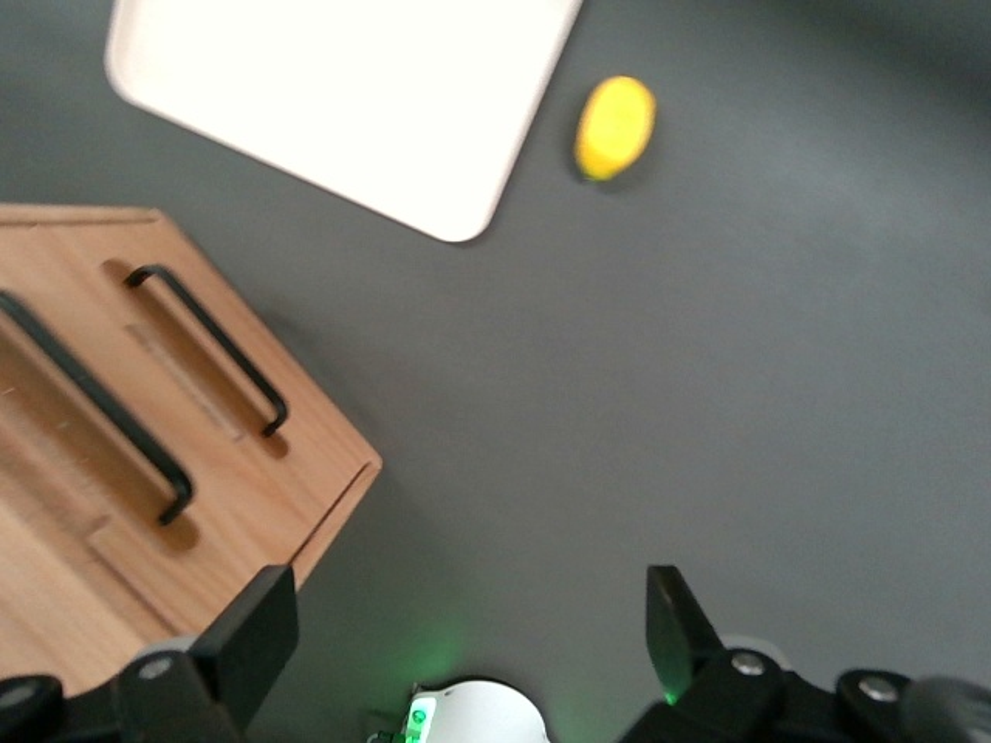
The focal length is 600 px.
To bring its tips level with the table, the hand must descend 44.1cm.
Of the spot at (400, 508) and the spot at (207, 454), the spot at (400, 508) is lower.
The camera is 57.5cm above the table.
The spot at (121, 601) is 32.7cm above the table.
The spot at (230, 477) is 19.6cm above the table.
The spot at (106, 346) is 19.5cm above the table.
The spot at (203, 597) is 29.0cm above the table.
